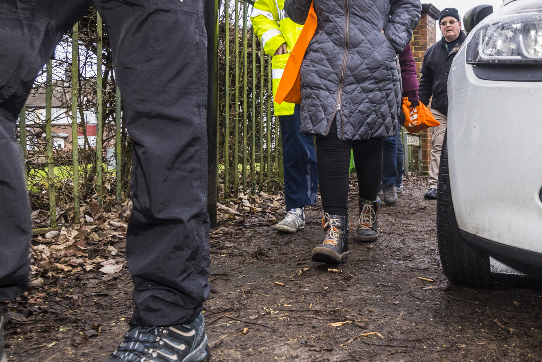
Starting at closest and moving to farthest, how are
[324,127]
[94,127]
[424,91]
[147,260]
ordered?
[147,260] < [324,127] < [94,127] < [424,91]

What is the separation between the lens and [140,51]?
162 cm

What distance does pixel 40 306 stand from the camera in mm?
2391

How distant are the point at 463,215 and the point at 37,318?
1.52 metres

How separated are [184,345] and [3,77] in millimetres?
772

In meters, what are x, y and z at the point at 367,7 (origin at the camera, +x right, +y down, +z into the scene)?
(0.52, -0.89, 3.33)

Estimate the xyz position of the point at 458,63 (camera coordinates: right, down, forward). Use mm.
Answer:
(596, -365, 1939)

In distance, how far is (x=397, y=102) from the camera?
3.44 m

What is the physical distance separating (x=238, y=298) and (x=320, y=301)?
0.33 meters

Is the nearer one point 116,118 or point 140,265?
point 140,265

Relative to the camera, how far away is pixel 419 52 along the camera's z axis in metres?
14.6

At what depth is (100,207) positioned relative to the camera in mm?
4122

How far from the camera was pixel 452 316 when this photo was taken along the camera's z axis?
2.12 metres

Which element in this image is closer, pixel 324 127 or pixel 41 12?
pixel 41 12

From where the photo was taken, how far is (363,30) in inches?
130

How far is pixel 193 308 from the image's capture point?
164cm

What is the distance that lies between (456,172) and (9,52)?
1.22 metres

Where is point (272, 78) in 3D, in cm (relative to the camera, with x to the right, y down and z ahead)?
(4, -71, 455)

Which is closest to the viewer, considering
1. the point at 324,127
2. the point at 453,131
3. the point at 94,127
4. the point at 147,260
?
the point at 147,260

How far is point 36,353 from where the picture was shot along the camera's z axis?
191 cm

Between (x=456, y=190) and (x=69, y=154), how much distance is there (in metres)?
2.69

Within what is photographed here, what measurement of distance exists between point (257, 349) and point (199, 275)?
38 centimetres
